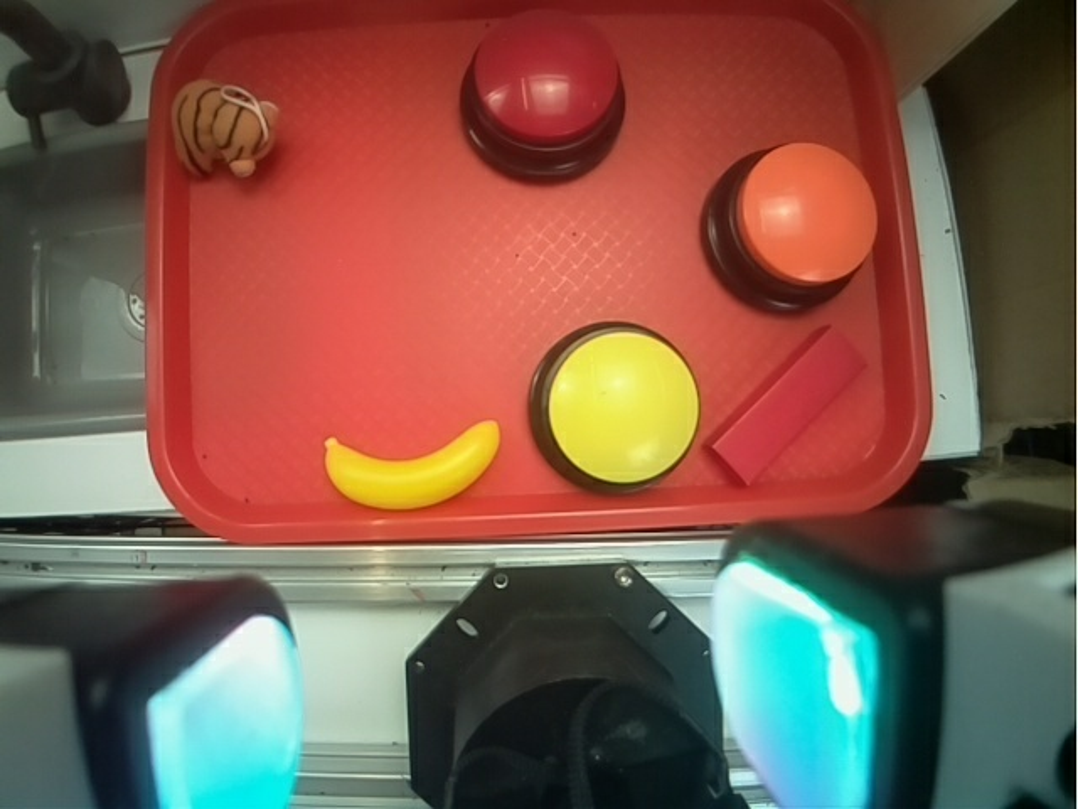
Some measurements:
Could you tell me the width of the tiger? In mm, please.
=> 39 mm
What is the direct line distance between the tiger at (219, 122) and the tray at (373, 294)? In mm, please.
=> 112 mm
